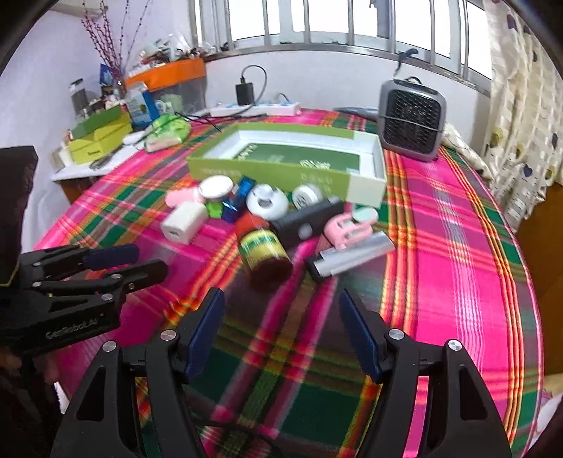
(1) Is the spot at pixel (128, 351) more distant from the camera than 13 cm? Yes or no?
Solution: No.
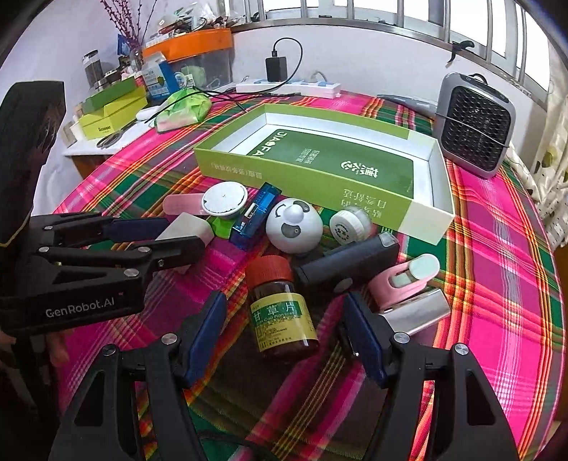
(2) Is the spot at pixel (274, 411) more distant from the camera than 17 cm? Yes or no?
Solution: No.
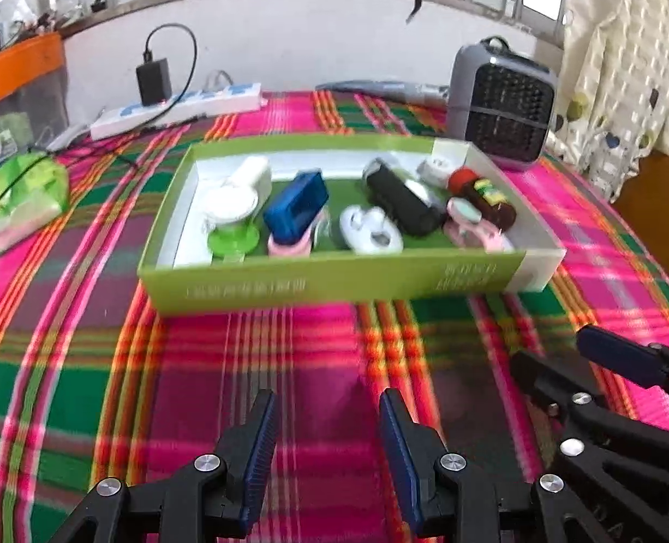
(3) Is the spot at pixel (294, 284) more distant from the camera than 30 cm? Yes or no?
Solution: No.
